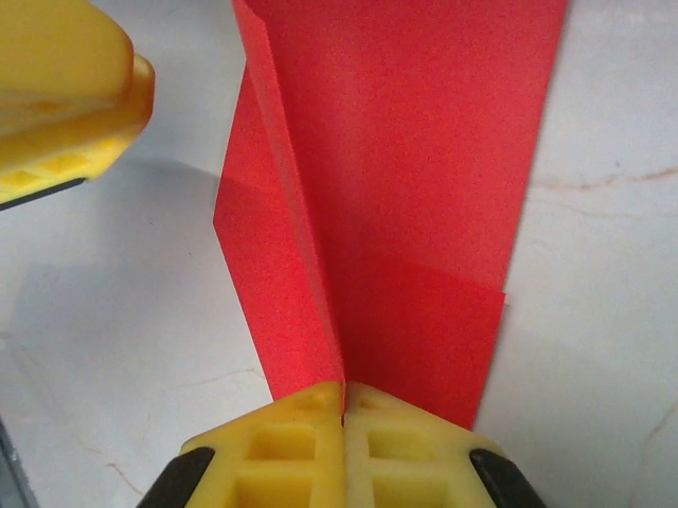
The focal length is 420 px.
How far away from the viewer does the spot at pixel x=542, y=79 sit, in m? 0.080 m
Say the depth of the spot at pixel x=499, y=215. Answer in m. 0.083 m
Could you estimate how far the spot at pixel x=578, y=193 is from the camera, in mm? 77 mm
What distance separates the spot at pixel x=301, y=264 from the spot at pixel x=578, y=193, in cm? 6.8 cm
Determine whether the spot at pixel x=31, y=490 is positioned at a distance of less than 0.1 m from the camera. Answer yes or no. no
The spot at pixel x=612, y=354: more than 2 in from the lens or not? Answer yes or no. yes
